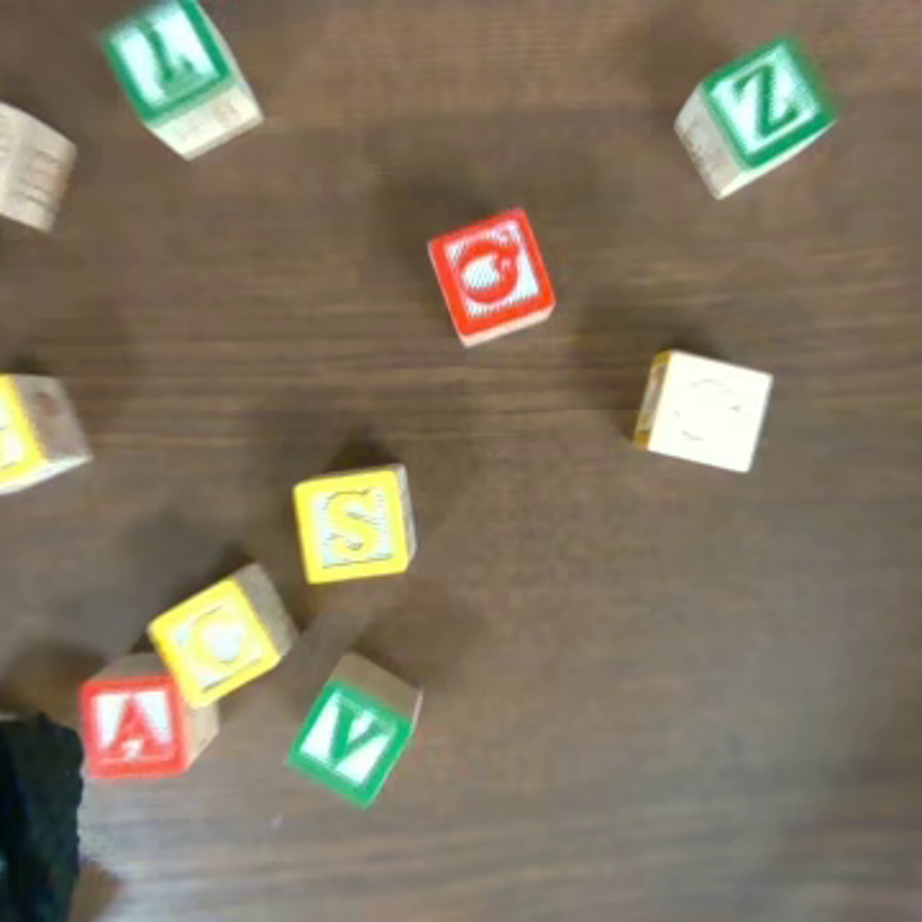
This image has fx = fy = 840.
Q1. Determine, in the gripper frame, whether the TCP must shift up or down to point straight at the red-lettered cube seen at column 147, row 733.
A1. down

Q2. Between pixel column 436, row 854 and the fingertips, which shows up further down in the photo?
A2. pixel column 436, row 854

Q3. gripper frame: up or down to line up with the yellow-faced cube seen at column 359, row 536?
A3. down

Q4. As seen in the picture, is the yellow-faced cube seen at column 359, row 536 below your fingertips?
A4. no

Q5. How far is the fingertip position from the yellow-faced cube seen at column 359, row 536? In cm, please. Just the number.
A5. 16.0

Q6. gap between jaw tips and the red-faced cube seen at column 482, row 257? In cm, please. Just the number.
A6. 17.4

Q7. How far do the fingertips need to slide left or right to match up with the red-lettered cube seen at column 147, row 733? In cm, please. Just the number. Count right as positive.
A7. -10.4

